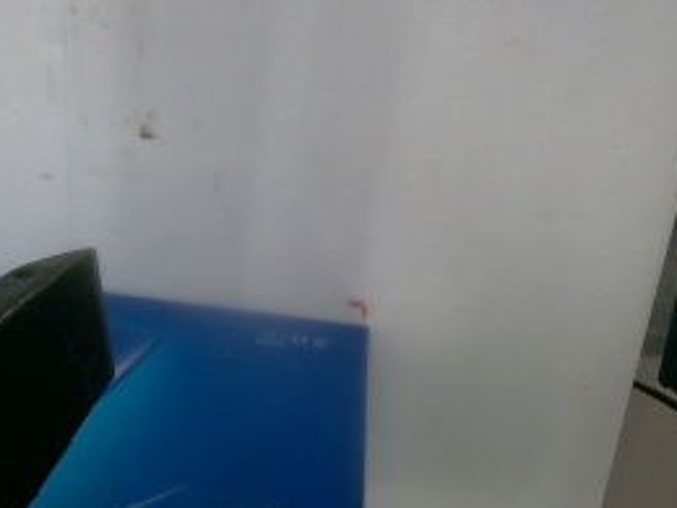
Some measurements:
depth to pixel 355,212:
28 cm
pixel 295,478 observed depth:
17 cm
sensor-to-pixel 175,118 distance:
27 cm
depth at pixel 545,254:
28 cm
pixel 352,199 depth:
27 cm
pixel 272,212 z-depth:
28 cm
